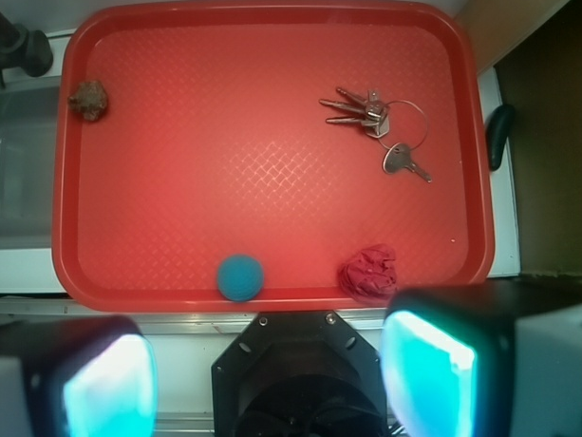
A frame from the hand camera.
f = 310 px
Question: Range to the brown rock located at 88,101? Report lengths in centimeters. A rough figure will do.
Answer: 29

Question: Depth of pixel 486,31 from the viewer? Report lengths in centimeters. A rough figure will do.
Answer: 30

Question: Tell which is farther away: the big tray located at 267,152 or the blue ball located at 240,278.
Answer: big tray

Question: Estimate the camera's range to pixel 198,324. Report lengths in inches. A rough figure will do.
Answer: 12

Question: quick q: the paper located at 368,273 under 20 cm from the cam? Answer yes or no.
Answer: No.

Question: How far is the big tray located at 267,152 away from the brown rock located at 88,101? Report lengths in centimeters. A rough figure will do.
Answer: 18

